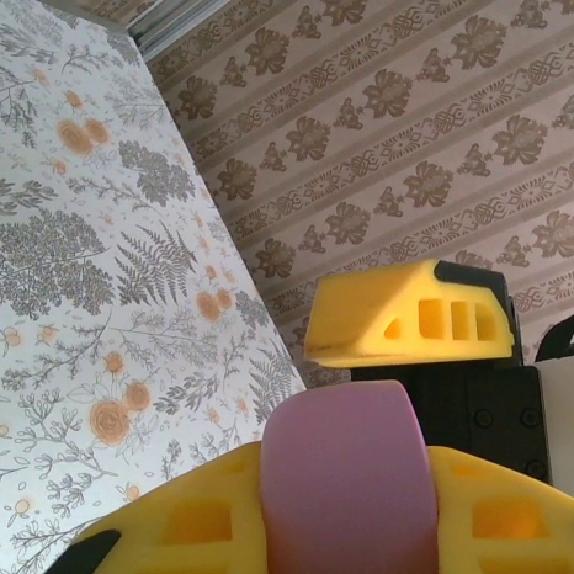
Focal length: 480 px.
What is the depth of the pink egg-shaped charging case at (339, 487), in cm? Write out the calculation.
True size ≈ 2.5 cm
Endpoints: (260, 489), (434, 485)
Size in the image = √((434 - 260)² + (489 - 485)²) = 174 px
Distance = focal length × true size / size in the image = 480 × 2.5 / 174 = 6.9 cm
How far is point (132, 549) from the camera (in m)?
0.060
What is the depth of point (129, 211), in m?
0.546
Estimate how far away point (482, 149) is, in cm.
66.6
